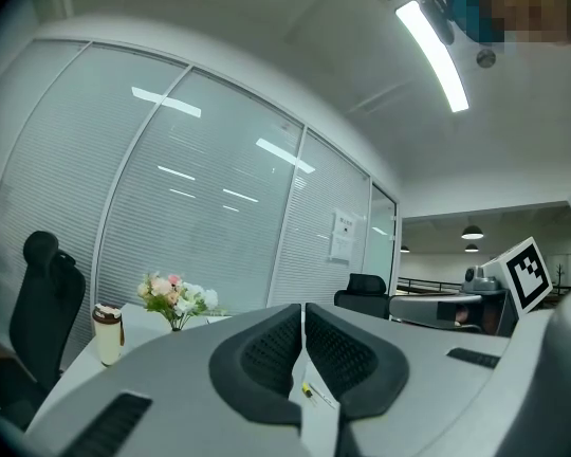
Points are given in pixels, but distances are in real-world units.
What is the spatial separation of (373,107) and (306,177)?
5.913 feet

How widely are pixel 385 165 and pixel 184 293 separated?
3014mm

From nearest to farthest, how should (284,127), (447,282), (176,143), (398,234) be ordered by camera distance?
1. (176,143)
2. (284,127)
3. (398,234)
4. (447,282)

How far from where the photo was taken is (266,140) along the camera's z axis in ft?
3.916

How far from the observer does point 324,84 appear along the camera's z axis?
1.590 metres

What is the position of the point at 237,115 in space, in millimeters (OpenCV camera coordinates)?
(-386, -860, 1068)

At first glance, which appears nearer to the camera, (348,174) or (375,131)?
(348,174)

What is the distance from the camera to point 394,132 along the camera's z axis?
6.996 ft

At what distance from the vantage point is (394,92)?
147.2 cm

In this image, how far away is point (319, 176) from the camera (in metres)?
1.469

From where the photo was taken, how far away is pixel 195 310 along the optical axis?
1.445 ft

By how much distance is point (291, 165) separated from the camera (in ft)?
4.281

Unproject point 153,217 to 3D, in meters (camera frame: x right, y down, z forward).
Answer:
(-0.762, -0.060, 0.800)

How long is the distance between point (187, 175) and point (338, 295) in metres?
1.401

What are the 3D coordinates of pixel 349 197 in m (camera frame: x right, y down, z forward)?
(0.717, -0.354, 1.695)

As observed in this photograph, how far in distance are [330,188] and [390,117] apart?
6.082 feet

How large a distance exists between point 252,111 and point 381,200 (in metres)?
2.134

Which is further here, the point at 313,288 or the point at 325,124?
the point at 325,124

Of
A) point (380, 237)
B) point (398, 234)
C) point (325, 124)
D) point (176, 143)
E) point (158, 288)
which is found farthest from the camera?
point (398, 234)

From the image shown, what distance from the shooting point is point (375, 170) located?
6.864ft

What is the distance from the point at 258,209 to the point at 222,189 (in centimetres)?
28.2

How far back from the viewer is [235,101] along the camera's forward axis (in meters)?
1.056
